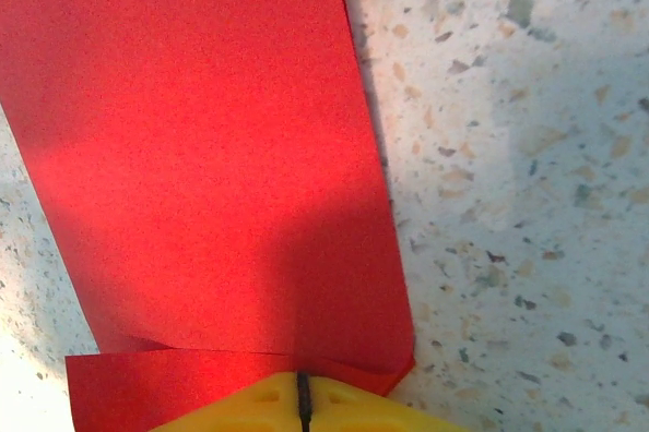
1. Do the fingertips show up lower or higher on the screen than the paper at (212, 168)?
lower
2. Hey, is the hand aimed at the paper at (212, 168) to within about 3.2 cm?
no
